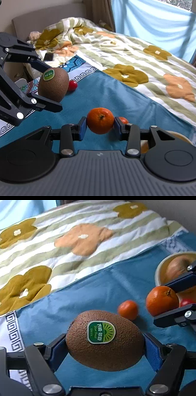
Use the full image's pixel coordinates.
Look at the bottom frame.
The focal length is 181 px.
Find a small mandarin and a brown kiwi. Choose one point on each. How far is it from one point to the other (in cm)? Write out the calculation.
Small mandarin: pixel (127, 309), depth ≈ 30.5 cm
Brown kiwi: pixel (105, 339), depth ≈ 12.5 cm
Offset in the image plane ≈ 3.8 cm
Depth offset = 30.5 − 12.5 = 18.0 cm
Total distance = √(offset in the image plane² + depth offset²) = √(3.8² + 18.0²) = 18.4 cm
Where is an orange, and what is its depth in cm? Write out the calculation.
Location: (162, 300)
Edges: (145, 305), (176, 293)
Size in the image = √((176 − 145)² + (305 − 293)²) = 33 px
Actual size ≈ 3.6 cm
Distance = focal length × actual size ÷ size in the image = 181 × 3.6 ÷ 33 = 19.7 cm
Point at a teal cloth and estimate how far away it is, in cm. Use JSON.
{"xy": [89, 287], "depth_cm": 38.3}
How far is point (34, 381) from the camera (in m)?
0.07
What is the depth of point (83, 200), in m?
1.25
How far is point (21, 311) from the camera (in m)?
0.36
